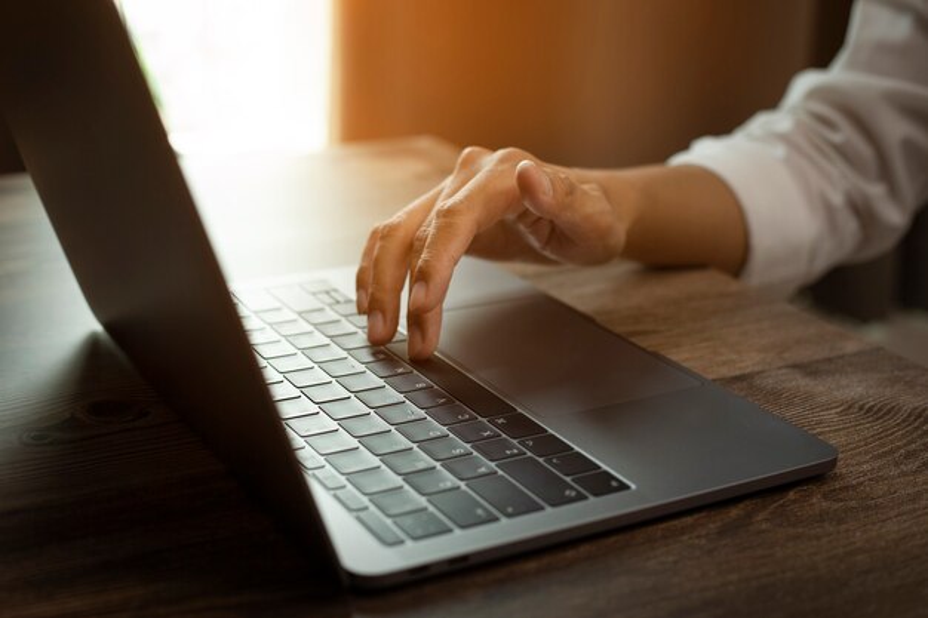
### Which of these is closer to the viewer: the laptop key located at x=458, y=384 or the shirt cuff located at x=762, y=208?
the laptop key

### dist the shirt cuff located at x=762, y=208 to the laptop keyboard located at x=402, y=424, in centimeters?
approx. 44.2 centimeters

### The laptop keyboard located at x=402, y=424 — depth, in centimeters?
approx. 81.9 centimeters

